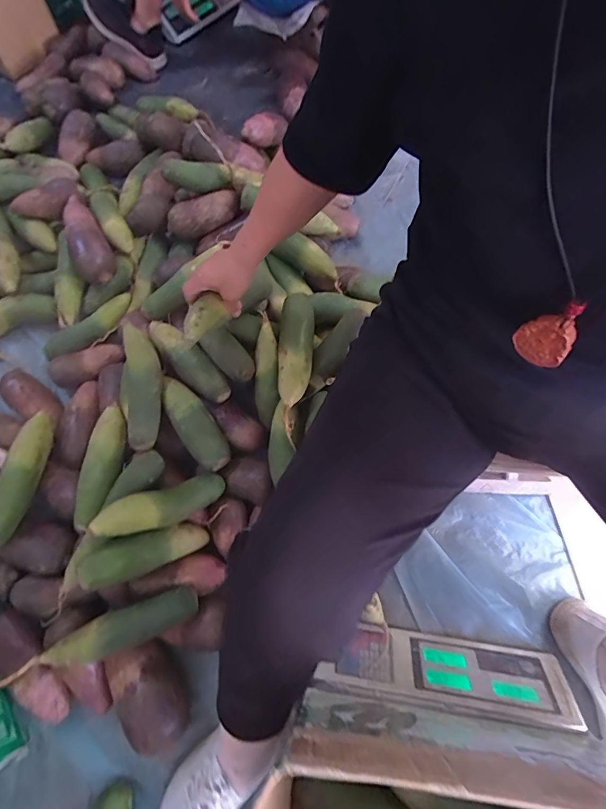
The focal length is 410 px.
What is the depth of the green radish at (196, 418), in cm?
68.1
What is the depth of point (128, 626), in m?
0.545
